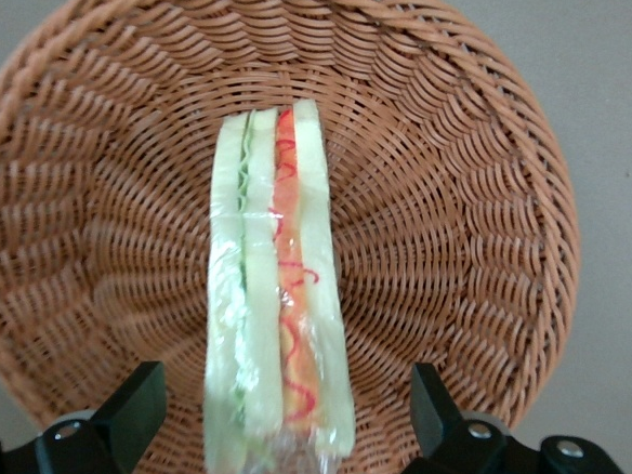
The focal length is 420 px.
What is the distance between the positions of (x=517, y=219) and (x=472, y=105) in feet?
0.20

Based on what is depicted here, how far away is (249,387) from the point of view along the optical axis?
0.445 feet

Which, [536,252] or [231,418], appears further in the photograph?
[536,252]

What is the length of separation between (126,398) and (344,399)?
0.07 m

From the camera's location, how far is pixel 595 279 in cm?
25.4

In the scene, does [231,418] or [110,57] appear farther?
[110,57]

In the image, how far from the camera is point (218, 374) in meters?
0.14

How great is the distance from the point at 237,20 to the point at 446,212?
0.14 meters

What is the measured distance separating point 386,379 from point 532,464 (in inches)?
6.51

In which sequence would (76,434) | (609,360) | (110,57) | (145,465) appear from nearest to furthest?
(76,434)
(110,57)
(145,465)
(609,360)

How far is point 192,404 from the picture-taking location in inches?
10.42

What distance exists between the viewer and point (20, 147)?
194 mm

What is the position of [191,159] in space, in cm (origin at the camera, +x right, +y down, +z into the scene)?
(-6.7, -4.2, 22.6)

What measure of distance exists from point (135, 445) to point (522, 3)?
0.848ft

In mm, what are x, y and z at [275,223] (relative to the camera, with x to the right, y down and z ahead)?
(-16, -5, 162)

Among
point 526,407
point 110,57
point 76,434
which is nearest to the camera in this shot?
point 76,434

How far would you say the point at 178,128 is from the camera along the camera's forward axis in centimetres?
22.3

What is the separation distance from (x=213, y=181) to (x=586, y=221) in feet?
0.70

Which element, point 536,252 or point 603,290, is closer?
point 536,252

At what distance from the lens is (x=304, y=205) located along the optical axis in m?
0.17

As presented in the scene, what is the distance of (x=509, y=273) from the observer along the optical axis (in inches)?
8.46

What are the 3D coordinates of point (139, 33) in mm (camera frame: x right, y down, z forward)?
(-77, -89, 183)

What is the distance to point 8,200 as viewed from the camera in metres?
0.20
